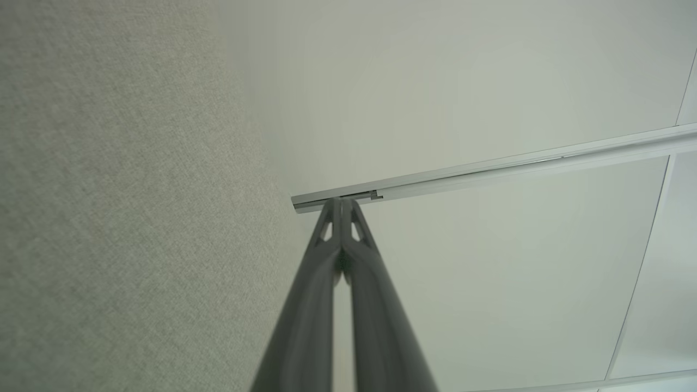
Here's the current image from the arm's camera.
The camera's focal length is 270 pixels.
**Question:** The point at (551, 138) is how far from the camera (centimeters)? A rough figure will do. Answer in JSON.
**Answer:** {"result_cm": 67}

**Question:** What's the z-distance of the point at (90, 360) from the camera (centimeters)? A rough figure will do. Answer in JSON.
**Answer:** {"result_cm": 13}

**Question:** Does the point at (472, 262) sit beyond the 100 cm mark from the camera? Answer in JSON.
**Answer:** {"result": false}

